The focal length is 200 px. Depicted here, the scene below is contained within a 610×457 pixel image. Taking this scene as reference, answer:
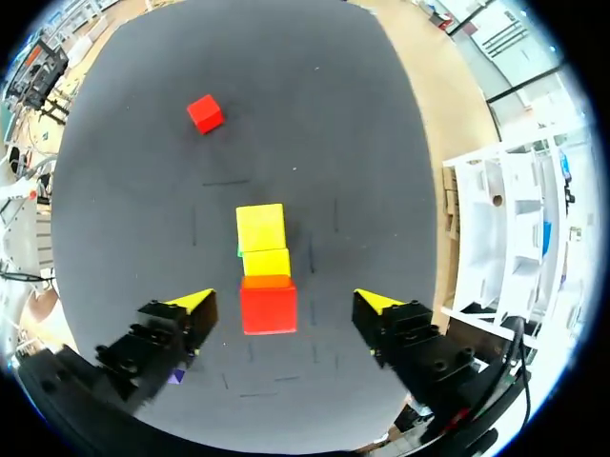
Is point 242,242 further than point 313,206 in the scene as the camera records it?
No

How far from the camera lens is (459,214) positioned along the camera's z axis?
3.528 ft

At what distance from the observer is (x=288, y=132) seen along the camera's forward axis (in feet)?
0.746

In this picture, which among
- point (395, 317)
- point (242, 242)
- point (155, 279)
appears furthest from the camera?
point (155, 279)

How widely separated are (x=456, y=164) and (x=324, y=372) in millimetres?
1538

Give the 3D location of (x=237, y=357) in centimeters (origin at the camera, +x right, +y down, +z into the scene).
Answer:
(-7.0, 17.8, 21.3)

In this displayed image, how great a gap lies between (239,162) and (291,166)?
0.195ft

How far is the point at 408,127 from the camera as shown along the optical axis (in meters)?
0.256

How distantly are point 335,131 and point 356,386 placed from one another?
39.4 centimetres

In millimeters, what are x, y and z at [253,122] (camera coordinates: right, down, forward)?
(-47, -121, 221)

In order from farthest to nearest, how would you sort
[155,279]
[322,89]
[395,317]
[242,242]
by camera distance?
1. [322,89]
2. [155,279]
3. [242,242]
4. [395,317]

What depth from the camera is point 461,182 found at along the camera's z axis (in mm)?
1011

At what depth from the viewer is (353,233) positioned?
23.8 centimetres

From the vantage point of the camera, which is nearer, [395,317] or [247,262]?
[395,317]

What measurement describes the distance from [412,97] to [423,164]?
13.1 cm

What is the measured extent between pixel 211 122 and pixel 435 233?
0.351 metres

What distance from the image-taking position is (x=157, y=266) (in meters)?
0.200

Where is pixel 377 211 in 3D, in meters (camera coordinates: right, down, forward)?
(0.111, -0.013, 0.244)

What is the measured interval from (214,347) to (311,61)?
16.79 inches

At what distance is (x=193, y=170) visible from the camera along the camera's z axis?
0.209 m

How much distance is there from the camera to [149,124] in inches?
7.79

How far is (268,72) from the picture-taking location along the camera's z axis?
223mm

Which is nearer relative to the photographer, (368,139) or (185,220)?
(185,220)
